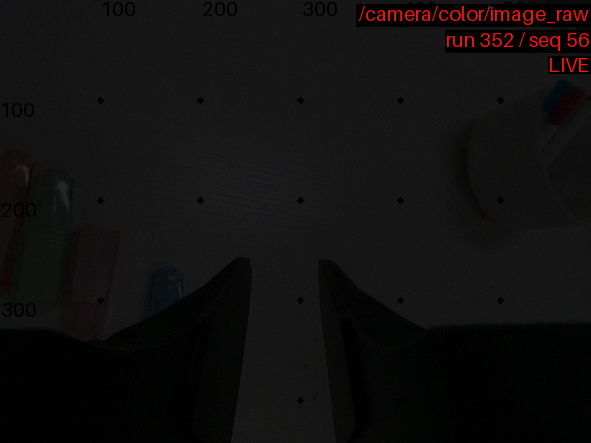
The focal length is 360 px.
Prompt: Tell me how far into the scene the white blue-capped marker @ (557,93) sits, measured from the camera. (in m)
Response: 0.333

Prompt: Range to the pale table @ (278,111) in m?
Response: 0.311

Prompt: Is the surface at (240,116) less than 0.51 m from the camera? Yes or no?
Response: yes

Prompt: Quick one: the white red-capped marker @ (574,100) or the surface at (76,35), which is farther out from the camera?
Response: white red-capped marker @ (574,100)

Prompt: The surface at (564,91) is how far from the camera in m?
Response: 0.330

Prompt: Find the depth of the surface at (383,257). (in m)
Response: 0.349

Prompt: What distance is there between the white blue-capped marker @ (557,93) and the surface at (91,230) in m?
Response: 0.406

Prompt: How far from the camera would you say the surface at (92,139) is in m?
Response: 0.240

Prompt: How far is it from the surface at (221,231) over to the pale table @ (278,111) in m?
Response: 0.117

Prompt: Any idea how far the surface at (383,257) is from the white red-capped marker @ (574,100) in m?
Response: 0.224

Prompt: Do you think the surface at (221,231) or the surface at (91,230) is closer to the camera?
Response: surface at (91,230)

